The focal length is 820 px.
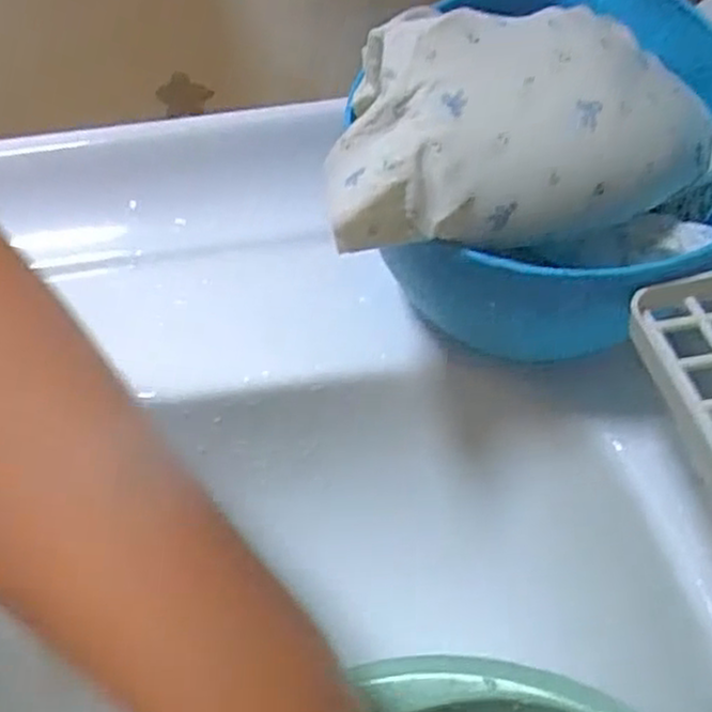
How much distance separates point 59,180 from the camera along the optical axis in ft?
1.273

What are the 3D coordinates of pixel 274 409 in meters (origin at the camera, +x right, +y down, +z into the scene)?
(-0.036, 0.023, 0.358)

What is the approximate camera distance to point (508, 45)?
27.0 cm

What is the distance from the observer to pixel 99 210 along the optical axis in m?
0.390

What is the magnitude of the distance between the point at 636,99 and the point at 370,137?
0.300ft

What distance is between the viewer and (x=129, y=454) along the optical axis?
22.2cm

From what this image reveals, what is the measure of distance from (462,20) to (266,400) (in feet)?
0.568

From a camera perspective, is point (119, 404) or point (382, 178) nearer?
point (119, 404)

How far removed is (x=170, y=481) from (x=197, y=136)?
21.7 cm

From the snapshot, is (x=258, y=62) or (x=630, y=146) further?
(x=258, y=62)

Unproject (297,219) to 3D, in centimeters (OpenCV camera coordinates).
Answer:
(-2.8, -6.6, 39.6)

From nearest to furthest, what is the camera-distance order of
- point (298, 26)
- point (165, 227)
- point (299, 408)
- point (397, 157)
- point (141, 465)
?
1. point (141, 465)
2. point (397, 157)
3. point (299, 408)
4. point (165, 227)
5. point (298, 26)

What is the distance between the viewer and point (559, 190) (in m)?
0.274

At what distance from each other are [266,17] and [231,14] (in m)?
0.020

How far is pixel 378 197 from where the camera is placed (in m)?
0.256

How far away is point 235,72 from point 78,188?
0.481 feet

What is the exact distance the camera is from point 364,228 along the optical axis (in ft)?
0.853

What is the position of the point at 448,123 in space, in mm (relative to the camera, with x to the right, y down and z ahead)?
(29, -74, 260)

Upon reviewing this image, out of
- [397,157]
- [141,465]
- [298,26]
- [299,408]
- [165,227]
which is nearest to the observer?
[141,465]

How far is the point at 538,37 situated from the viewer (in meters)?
0.275

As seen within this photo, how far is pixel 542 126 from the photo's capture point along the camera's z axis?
267 millimetres

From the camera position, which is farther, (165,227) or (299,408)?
(165,227)

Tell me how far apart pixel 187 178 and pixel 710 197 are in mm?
232
